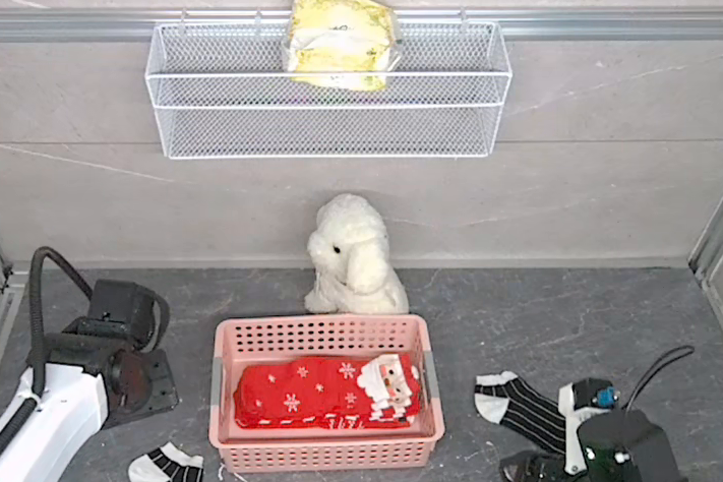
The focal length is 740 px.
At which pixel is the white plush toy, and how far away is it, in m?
(347, 248), 0.993 m
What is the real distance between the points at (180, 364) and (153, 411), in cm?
30.1
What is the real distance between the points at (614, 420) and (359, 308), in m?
0.49
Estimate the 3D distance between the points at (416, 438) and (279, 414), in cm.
19.3
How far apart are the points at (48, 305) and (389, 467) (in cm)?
60.8
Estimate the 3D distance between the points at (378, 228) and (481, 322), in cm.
26.8
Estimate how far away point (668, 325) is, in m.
1.16
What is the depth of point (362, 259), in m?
0.98
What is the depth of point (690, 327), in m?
1.16
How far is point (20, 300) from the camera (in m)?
1.20
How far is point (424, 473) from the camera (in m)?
0.99
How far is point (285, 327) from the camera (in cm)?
106.2
